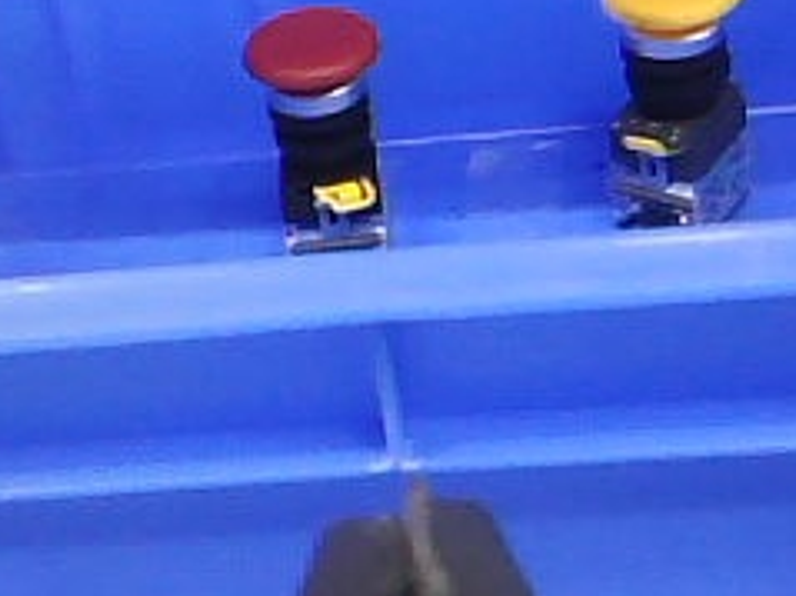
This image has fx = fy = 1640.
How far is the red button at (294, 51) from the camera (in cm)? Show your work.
True span ≈ 3.6 cm
Edges: (248, 51), (378, 51)
Apparent span = 378 - 248 = 130 px
Distance from the camera = focal length × true span / apparent span = 1640 × 3.6 / 130 = 45.4 cm
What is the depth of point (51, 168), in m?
0.56
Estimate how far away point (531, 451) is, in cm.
21.1
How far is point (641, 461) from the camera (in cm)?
21.6
